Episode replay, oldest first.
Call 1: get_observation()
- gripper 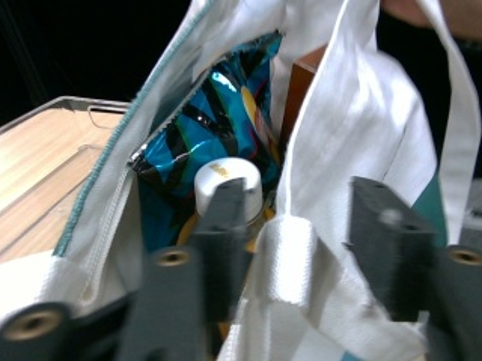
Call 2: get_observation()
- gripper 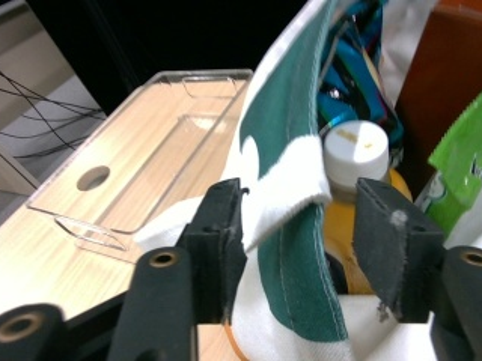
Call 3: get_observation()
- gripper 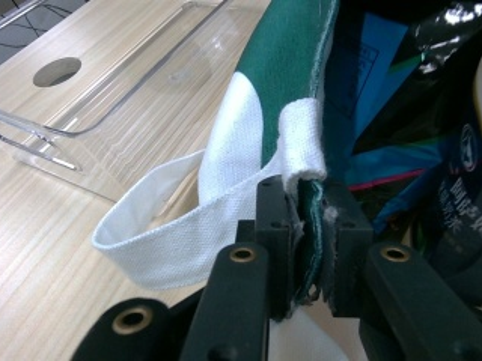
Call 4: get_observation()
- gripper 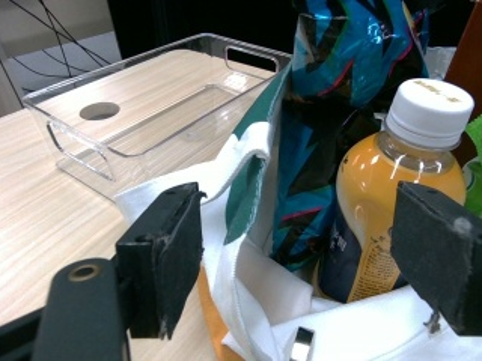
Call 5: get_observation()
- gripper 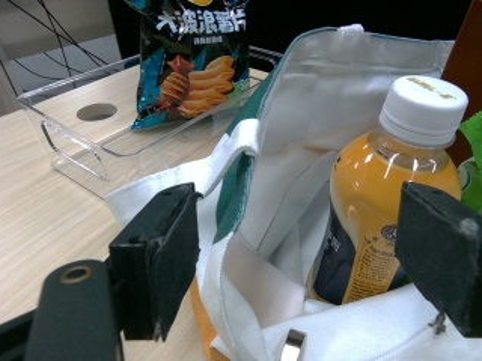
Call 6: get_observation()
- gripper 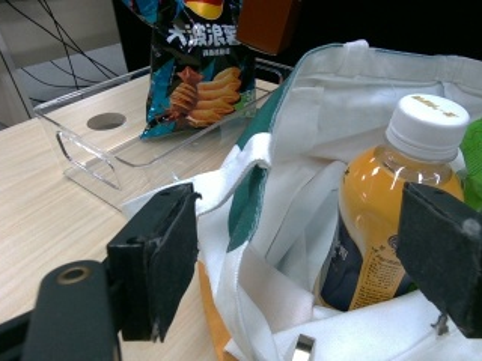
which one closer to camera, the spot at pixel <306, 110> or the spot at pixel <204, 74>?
The spot at pixel <306, 110>.

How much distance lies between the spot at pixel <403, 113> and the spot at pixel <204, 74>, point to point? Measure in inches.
10.4 inches.

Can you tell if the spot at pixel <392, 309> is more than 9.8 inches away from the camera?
No.

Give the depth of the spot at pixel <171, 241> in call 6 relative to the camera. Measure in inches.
3.0 inches.

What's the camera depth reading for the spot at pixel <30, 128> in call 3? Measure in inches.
6.8 inches.

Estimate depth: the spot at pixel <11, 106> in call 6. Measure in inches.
59.4 inches.

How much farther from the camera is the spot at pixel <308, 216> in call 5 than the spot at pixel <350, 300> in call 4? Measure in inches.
3.8 inches.

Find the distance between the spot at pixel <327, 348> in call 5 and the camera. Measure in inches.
6.1 inches.

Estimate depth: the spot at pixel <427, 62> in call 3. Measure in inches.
3.3 inches.

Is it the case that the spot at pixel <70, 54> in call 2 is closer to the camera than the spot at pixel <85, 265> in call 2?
No.

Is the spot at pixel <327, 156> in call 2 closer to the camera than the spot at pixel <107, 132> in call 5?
Yes.

